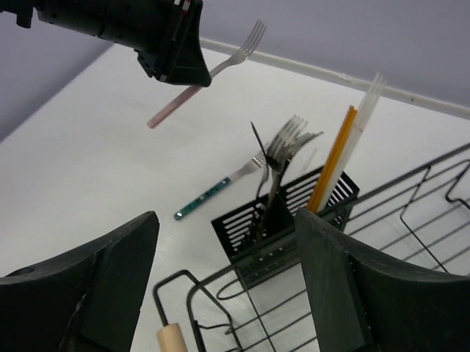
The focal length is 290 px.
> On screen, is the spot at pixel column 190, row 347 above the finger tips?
No.
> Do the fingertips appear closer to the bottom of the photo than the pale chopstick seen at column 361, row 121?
Yes.
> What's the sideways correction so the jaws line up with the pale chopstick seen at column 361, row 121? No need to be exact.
5 inches to the right.
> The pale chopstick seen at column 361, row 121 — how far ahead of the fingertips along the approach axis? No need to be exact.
~6 inches.
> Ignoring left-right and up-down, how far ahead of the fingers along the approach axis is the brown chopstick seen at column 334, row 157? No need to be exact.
~5 inches.
